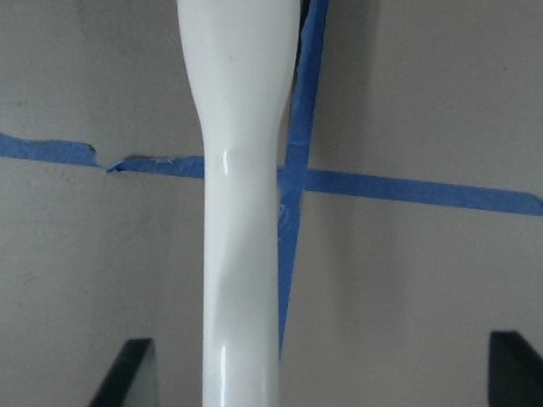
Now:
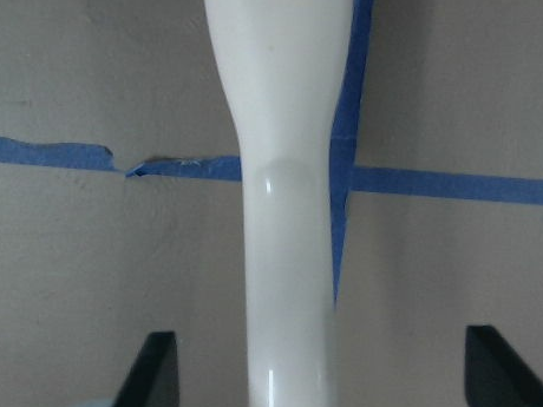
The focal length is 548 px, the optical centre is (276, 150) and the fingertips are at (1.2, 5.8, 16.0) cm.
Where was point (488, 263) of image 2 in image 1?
[424, 260]
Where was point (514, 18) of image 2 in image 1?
[444, 45]
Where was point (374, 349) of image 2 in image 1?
[323, 339]
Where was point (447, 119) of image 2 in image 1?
[388, 130]
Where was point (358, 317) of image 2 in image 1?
[309, 309]
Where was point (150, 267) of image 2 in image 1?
[124, 255]
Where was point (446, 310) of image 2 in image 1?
[388, 302]
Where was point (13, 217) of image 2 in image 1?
[3, 206]
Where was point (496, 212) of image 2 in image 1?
[430, 214]
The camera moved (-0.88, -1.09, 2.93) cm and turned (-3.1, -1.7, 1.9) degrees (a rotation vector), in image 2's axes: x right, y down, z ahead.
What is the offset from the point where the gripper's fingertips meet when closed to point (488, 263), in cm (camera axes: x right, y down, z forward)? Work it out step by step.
Same point in image 1: (424, 260)
Lens distortion: small
With the camera's turn undone = (424, 260) rotated by (3.1, 1.7, -1.9) degrees = (443, 225)
Parallax in x = 443 - 488 = -45 px
Pixels from centre = 443 - 276 = 167 px
Depth = (focal length × move right - pixels from centre × move ahead) / parallax = (548 × (-0.88) - 167 × 2.93) / (-45) = (-482.24 - 489.31) / (-45) = -971.55 / (-45) = 21.6 cm
Right of the camera = (x - centre x) × depth / focal length = (488 - 276) × 21.6 / 548 = 8.4 cm
Down from the camera = (y - centre y) × depth / focal length = (263 - 150) × 21.6 / 548 = 4.5 cm
From the fingertips = (right, down, depth) - fingertips = (8.4, 4.5, 21.6) - (1.2, 5.8, 16.0) = (7.2, -1.3, 5.6) cm
Between the fingers? no
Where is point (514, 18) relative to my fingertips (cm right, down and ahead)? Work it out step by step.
Same point in image 1: (444, 45)
Lens distortion: small
With the camera's turn undone = (444, 45) rotated by (3.1, 1.7, -1.9) degrees = (460, 7)
Parallax in x = 460 - 514 = -54 px
Pixels from centre = 460 - 276 = 184 px
Depth = (focal length × move right - pixels from centre × move ahead) / parallax = (548 × (-0.88) - 184 × 2.93) / (-54) = (-482.24 - 539.12) / (-54) = -1021.36 / (-54) = 18.9 cm
Right of the camera = (x - centre x) × depth / focal length = (514 - 276) × 18.9 / 548 = 8.2 cm
Down from the camera = (y - centre y) × depth / focal length = (18 - 150) × 18.9 / 548 = -4.6 cm
From the fingertips = (right, down, depth) - fingertips = (8.2, -4.6, 18.9) - (1.2, 5.8, 16.0) = (7.0, -10.4, 2.9) cm
Between the fingers? no
